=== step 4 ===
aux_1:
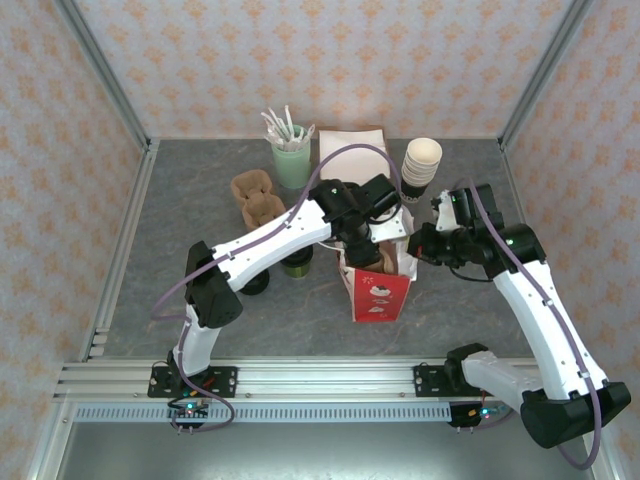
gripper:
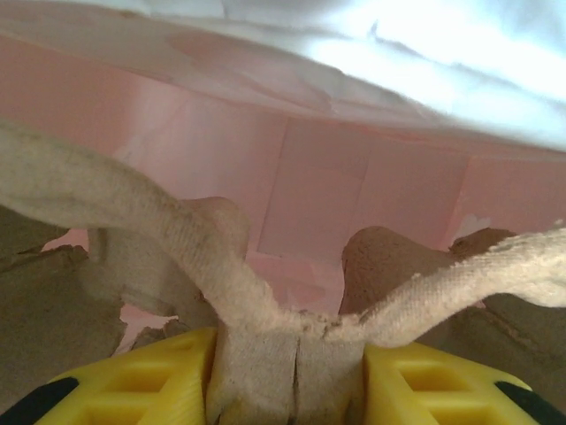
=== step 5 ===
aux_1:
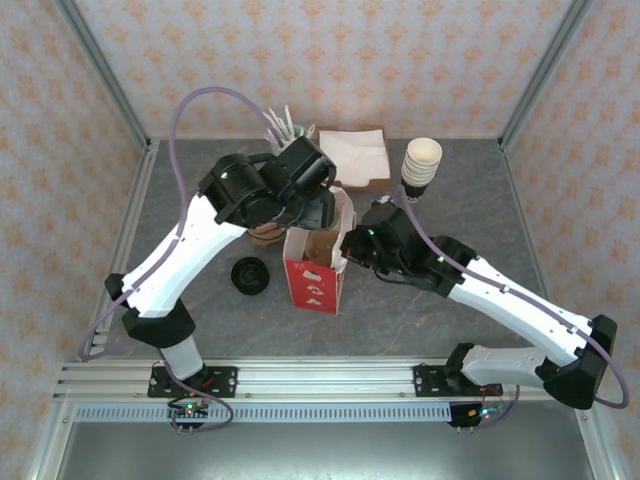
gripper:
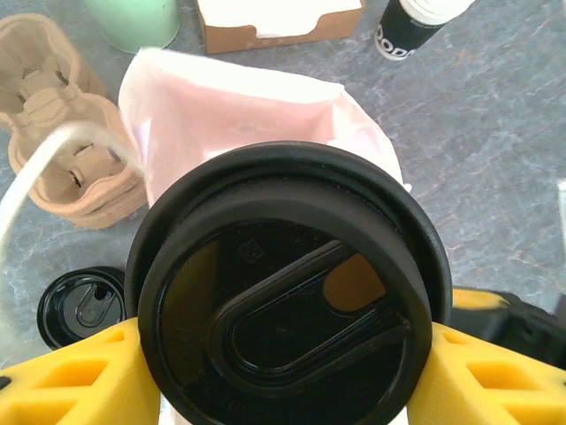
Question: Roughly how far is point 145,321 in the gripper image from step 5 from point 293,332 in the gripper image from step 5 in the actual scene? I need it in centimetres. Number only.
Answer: 3.5

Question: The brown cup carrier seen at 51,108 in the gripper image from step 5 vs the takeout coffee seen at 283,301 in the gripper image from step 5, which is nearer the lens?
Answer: takeout coffee

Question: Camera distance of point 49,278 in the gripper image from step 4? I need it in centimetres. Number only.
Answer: 9.1

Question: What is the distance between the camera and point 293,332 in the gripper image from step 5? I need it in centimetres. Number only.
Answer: 8.5

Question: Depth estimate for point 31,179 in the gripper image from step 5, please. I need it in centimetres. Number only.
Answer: 30.5

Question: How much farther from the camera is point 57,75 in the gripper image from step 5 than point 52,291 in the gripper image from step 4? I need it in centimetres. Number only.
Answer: 27.8

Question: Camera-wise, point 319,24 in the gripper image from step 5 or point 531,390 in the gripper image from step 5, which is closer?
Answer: point 531,390 in the gripper image from step 5

